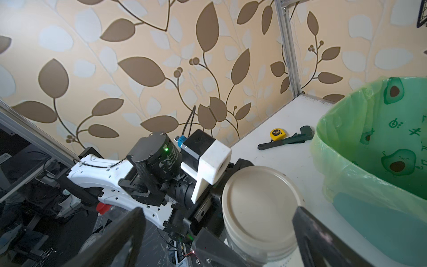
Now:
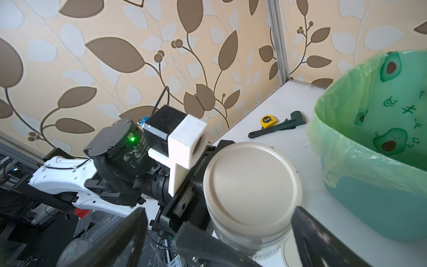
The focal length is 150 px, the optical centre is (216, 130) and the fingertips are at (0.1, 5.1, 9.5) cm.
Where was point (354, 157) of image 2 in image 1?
[348, 176]
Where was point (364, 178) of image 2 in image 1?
[358, 195]
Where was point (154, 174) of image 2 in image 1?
[179, 180]
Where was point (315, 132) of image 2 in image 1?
[316, 149]
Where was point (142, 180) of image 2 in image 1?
[168, 184]
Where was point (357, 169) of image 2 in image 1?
[352, 187]
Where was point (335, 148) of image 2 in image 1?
[333, 166]
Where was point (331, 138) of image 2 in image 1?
[329, 156]
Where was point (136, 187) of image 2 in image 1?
[163, 190]
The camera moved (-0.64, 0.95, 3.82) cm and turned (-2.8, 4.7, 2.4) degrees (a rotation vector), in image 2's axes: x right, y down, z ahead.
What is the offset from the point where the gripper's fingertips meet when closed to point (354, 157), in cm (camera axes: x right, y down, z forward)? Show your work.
Same point in image 1: (348, 176)
Lens distortion: small
Without the rotation = (348, 176) rotated by (2.8, -4.7, -2.4) degrees = (328, 161)
Parallax in x = 328 - 354 = -26 px
Pixels from centre = 328 - 216 = 112 px
Depth = (focal length * move right - pixels from centre * move ahead) / parallax = (150 * (-0.64) - 112 * 3.82) / (-26) = (-96 - 427.84) / (-26) = -523.84 / (-26) = 20.1 cm
Right of the camera ~ 18.4 cm
Down from the camera ~ 3.4 cm
Offset = (right, down, depth) - fingertips = (18.4, 3.4, 20.1) - (0.1, 5.1, 9.5) = (18.3, -1.7, 10.6) cm
If I closed now, would that point be between the fingertips? no
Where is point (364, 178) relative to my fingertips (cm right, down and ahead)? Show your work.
Same point in image 1: (358, 195)
Lens distortion: small
Without the rotation = (358, 195) rotated by (2.8, -4.7, -2.4) degrees = (336, 177)
Parallax in x = 336 - 364 = -28 px
Pixels from centre = 336 - 216 = 120 px
Depth = (focal length * move right - pixels from centre * move ahead) / parallax = (150 * (-0.64) - 120 * 3.82) / (-28) = (-96 - 458.4) / (-28) = -554.4 / (-28) = 19.8 cm
Right of the camera ~ 19.5 cm
Down from the camera ~ 5.9 cm
Offset = (right, down, depth) - fingertips = (19.5, 5.9, 19.8) - (0.1, 5.1, 9.5) = (19.4, 0.8, 10.3) cm
If I closed now, would that point be between the fingertips? no
